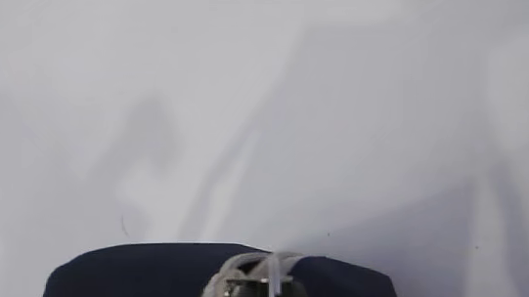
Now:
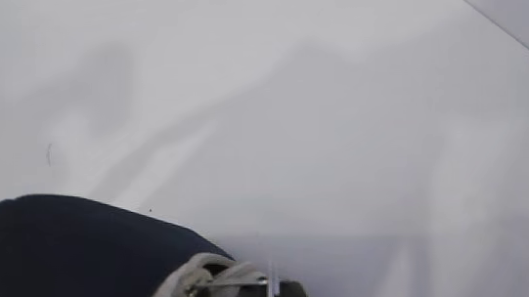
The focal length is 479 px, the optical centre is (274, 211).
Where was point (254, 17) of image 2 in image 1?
[257, 21]
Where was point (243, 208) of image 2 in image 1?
[308, 203]
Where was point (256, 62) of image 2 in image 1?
[273, 61]
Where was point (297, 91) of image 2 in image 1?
[320, 73]
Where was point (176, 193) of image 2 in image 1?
[242, 211]
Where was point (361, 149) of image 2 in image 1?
[403, 104]
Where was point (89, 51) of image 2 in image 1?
[126, 113]
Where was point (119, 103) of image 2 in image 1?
[166, 148]
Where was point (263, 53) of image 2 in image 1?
[276, 51]
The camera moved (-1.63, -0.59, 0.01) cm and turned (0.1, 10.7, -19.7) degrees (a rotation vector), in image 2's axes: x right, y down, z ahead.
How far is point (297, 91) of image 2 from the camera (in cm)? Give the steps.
Same point in image 1: (320, 73)
Lens distortion: small
Corrected for the turn = (320, 73) rotated by (-0.1, -10.7, 19.7) degrees = (275, 83)
Parallax in x = 275 - 297 = -22 px
Pixels from centre = 275 - 274 = 1 px
Depth = (focal length * move right - pixels from centre * move ahead) / parallax = (479 * (-1.63) - 1 * 0.01) / (-22) = (-780.77 - 0.01) / (-22) = -780.78 / (-22) = 35.5 cm
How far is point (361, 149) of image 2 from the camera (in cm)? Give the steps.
Same point in image 1: (403, 104)
Lens distortion: small
Corrected for the turn = (403, 104) rotated by (-0.1, -10.7, 19.7) degrees = (339, 142)
Parallax in x = 339 - 361 = -22 px
Pixels from centre = 339 - 274 = 65 px
Depth = (focal length * move right - pixels from centre * move ahead) / parallax = (479 * (-1.63) - 65 * 0.01) / (-22) = (-780.77 - 0.65) / (-22) = -781.42 / (-22) = 35.5 cm
